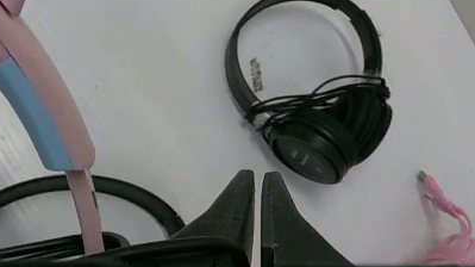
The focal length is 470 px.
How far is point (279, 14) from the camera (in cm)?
44.6
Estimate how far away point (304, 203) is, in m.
0.413
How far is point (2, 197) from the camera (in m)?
0.282
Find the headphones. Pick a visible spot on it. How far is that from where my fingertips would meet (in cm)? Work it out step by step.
Where the fingertips would meet: pixel (258, 181), depth: about 14.9 cm
Headphones: pixel (323, 131), depth: about 36.1 cm
Ahead = object depth - fingertip depth = 36.1 - 14.9 = 21.2 cm
Right of the fingertips: about 4.1 cm
Down from the fingertips: about -1.1 cm
Straight-line distance = sqrt(ahead^2 + right^2 + down^2) = sqrt(21.2^2 + 4.1^2 + (-1.1)^2) = 21.6 cm
